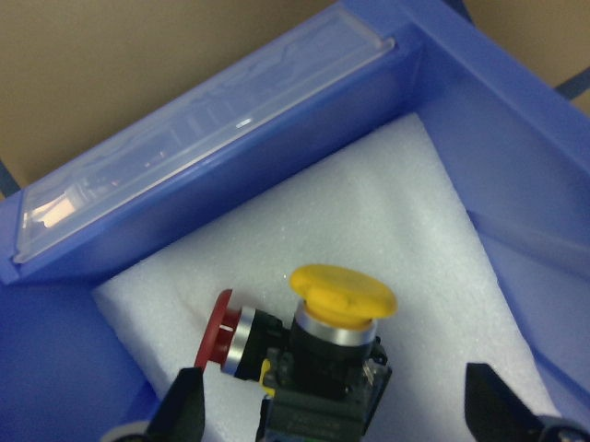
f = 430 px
Q1. Is the closest approach of the TCP's axis to the red-capped button at pixel column 218, row 332 within 1.8 cm? Format: JSON
A1. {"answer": false}

Q2. I want to point straight at the yellow-capped button at pixel column 342, row 290. In my camera view, up or down? Format: JSON
A2. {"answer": "up"}

Q3. Along the direction of approach, how far does the red-capped button at pixel column 218, row 332 lie ahead of the tips, in cm? Format: JSON
A3. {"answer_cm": 1.2}

Q4. Please report the distance between the lens and the yellow-capped button at pixel column 342, row 290. [cm] Format: JSON
A4. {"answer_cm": 14.0}

